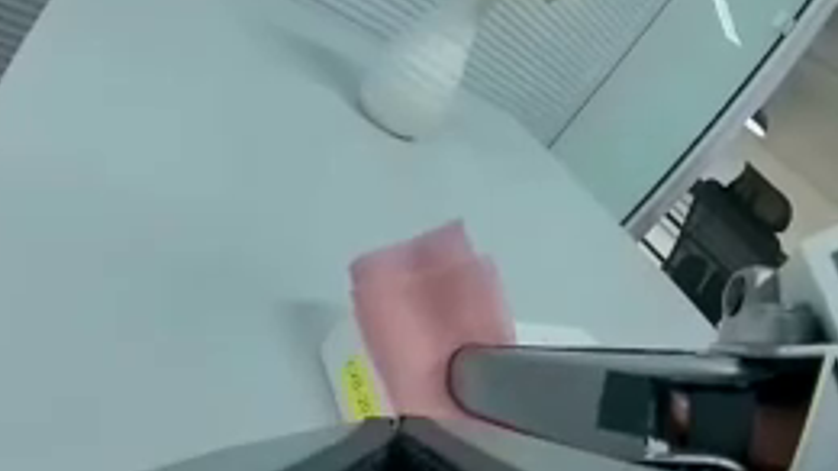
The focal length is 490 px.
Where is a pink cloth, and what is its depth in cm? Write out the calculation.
Position in the image: (430, 298)
Edge pixels: (370, 349), (503, 301)
Size in pixels = √((503 - 370)² + (349 - 301)²) = 141 px
True size ≈ 5.9 cm
Distance from the camera = focal length × true size / size in pixels = 490 × 5.9 / 141 = 20.5 cm
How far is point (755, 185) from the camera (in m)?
1.77
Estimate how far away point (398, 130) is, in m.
0.55
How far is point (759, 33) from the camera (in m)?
1.72
